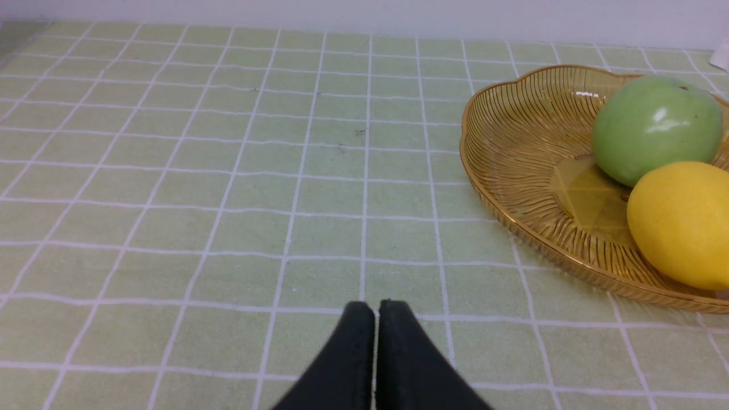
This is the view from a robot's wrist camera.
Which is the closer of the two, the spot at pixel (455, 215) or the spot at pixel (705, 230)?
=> The spot at pixel (705, 230)
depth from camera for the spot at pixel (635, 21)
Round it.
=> 56 cm
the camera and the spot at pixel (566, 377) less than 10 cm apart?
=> No
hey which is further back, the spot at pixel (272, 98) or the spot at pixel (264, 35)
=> The spot at pixel (264, 35)
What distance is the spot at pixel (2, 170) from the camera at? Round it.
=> 36 cm
